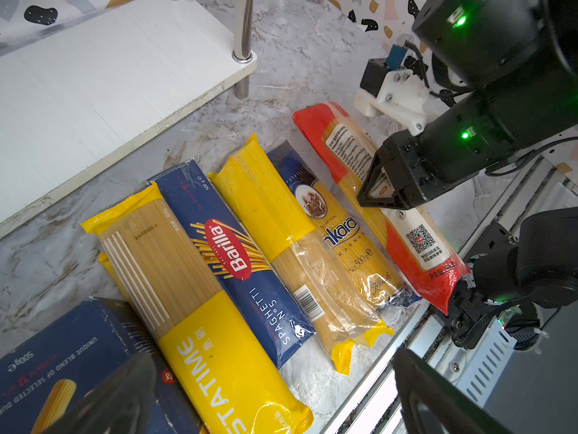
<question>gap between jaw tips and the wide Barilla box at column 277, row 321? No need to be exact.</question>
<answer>The gap is 19 centimeters.</answer>
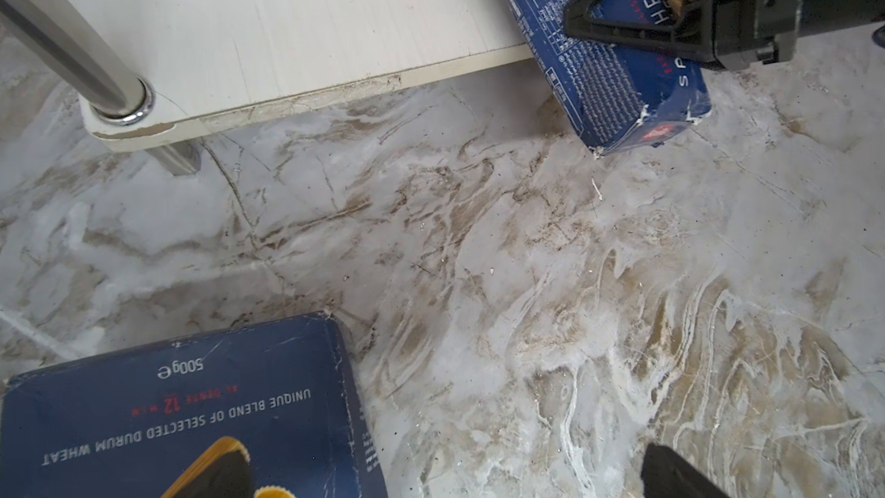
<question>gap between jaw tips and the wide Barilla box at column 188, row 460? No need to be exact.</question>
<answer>The gap is 14 centimeters.</answer>
